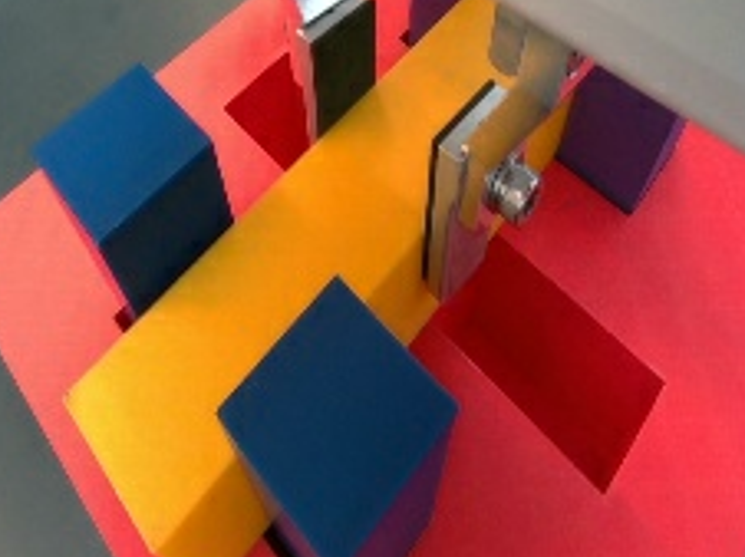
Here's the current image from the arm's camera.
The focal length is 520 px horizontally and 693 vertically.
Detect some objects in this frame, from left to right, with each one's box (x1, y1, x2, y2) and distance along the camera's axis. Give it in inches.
1. blue and purple block: [36, 66, 234, 316], 4.3 in
2. purple block: [557, 69, 686, 214], 6.3 in

